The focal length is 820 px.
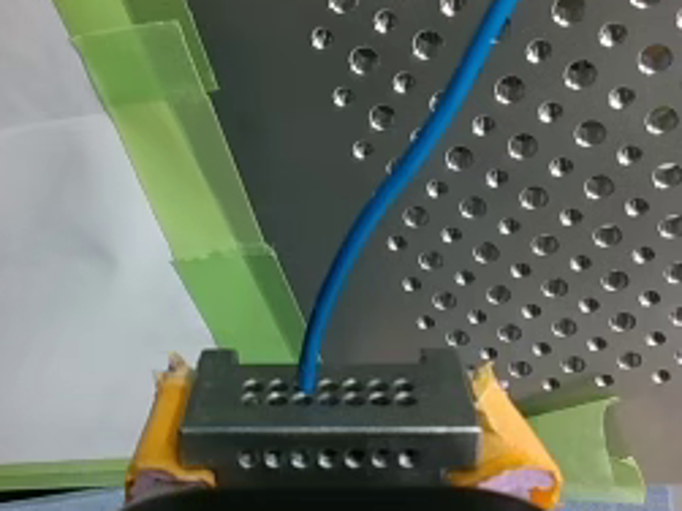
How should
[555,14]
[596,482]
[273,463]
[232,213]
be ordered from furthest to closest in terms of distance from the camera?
[596,482], [232,213], [555,14], [273,463]

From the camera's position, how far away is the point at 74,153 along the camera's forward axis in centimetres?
30.3

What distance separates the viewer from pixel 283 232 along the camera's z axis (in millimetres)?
306

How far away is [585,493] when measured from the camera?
0.36m

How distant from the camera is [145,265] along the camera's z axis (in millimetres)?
331

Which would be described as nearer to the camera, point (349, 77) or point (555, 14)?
point (555, 14)

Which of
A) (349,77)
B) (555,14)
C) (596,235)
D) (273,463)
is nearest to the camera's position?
(273,463)

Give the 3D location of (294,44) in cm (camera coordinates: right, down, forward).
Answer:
(-1.4, -6.5, 25.6)

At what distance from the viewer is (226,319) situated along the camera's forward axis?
0.34 meters

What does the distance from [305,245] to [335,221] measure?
0.02 meters

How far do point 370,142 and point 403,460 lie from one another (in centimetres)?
18.2

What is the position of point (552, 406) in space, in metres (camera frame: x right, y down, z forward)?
(0.088, 0.063, 0.340)

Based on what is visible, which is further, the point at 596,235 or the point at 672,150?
the point at 596,235

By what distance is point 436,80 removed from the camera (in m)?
0.25

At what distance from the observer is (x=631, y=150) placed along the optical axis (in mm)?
261

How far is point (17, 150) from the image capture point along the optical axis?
1.015ft

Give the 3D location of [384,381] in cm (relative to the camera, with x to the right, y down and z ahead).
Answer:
(0.6, 1.7, 11.2)

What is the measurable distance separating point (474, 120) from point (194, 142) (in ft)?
0.32

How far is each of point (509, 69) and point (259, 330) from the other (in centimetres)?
15.4

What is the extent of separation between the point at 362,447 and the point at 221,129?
196mm

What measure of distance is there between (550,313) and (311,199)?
99mm

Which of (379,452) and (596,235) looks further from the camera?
(596,235)

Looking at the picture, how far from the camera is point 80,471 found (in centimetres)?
45.7
